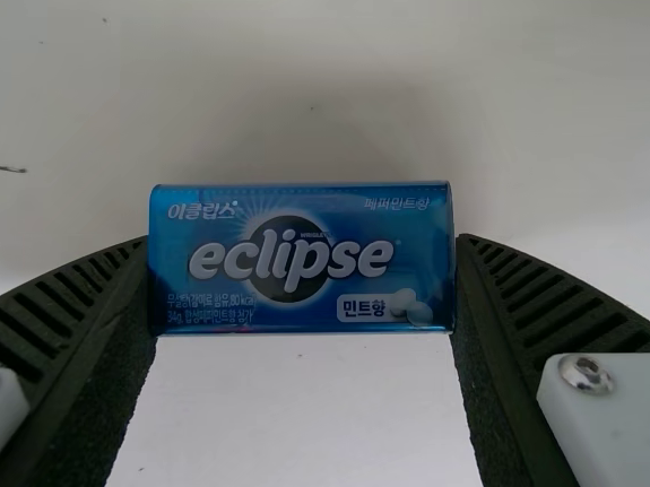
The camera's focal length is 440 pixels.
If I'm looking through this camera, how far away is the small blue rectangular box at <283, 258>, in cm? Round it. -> approx. 10 centimetres
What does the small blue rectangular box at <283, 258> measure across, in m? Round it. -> approx. 0.03 metres
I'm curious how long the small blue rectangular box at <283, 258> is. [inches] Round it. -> approx. 3 inches
